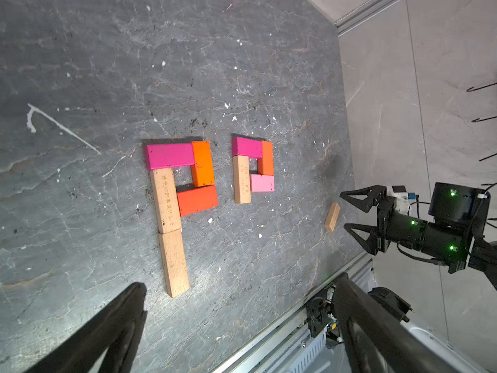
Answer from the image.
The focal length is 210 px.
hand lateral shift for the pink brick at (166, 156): left 0.09 m
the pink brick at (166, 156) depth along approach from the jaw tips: 0.18 m
